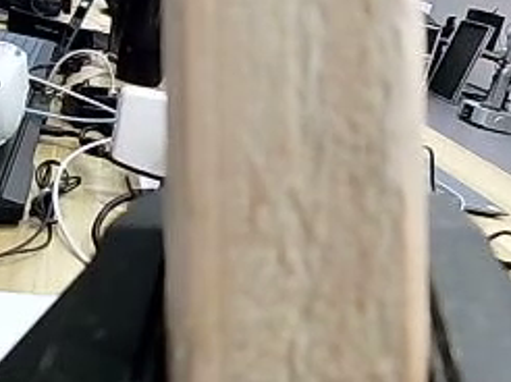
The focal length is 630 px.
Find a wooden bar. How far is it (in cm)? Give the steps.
Position in the image: (296, 223)
Edge pixels: (168, 195), (423, 193)
Size in the image = √((423 − 168)² + (195 − 193)²) = 255 px
Real size ≈ 2.4 cm
Distance from the camera = focal length × real size / size in the image = 630 × 2.4 / 255 = 5.9 cm
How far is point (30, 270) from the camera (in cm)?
43.6
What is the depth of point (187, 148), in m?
0.06
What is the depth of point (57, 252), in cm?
46.9
